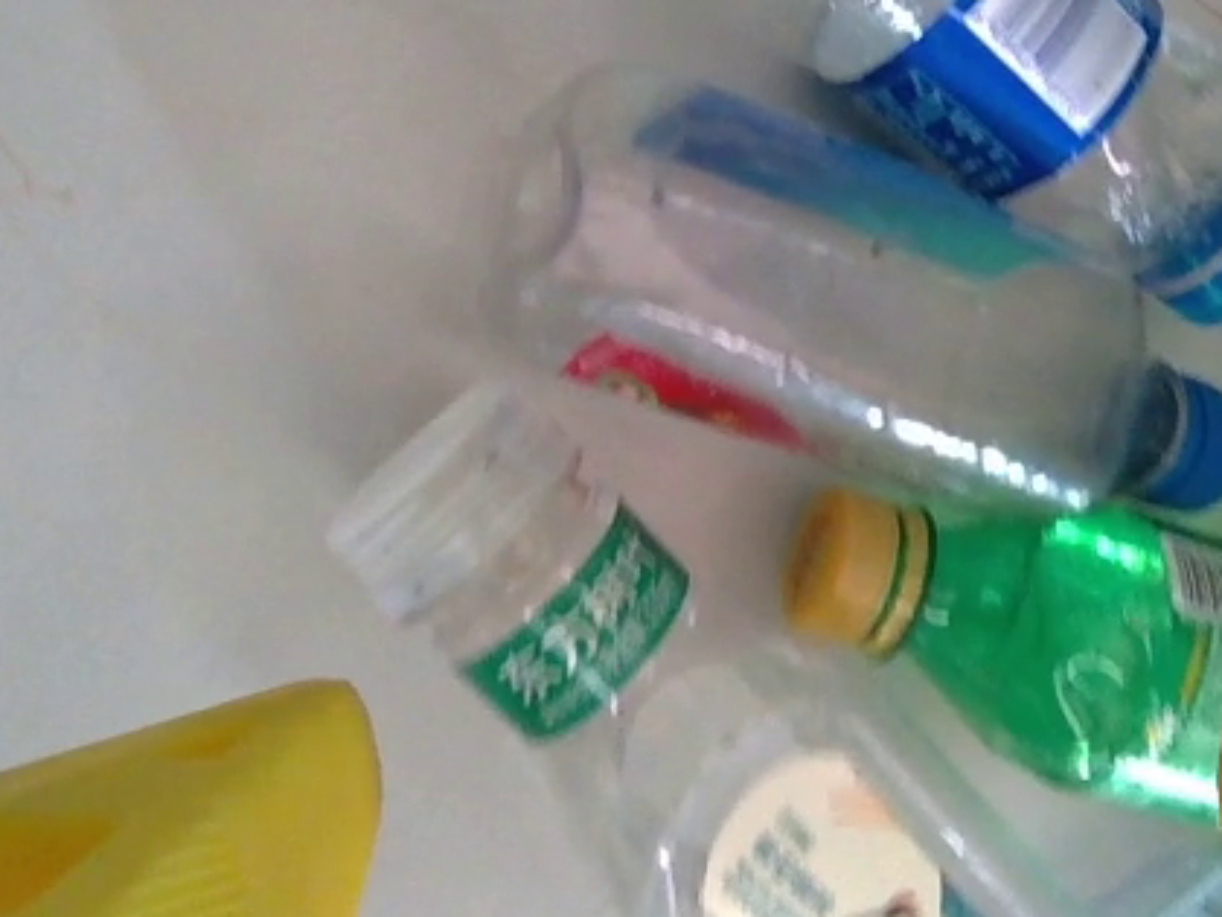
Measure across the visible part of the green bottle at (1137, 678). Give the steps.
Physical size: about 5.3 cm
Opposite edges: (1100, 793), (1184, 536)
Size in pixels = sqrt((1184 - 1100)^2 + (793 - 536)^2) = 270 px
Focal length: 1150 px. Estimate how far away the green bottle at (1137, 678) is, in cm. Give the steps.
Depth = focal length * physical size / size in pixels = 1150 * 5.3 / 270 = 22.6 cm
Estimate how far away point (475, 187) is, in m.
0.219
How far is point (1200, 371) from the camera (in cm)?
29.6
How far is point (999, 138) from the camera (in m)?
0.218
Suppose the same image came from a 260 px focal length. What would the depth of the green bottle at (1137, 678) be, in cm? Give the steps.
Depth = focal length * physical size / size in pixels = 260 * 5.3 / 270 = 5.1 cm
